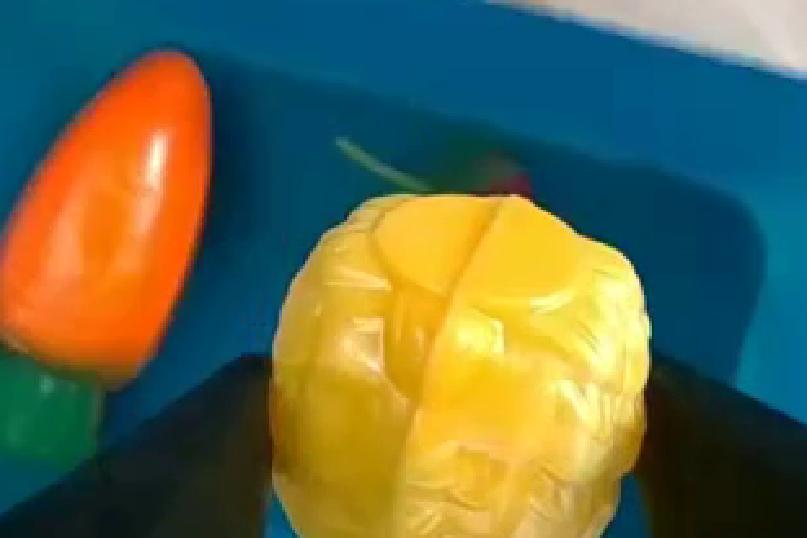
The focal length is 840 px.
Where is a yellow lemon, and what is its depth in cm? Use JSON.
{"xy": [461, 399], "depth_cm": 8.7}
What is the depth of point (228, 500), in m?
0.08
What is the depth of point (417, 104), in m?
0.20
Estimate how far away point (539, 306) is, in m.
0.09
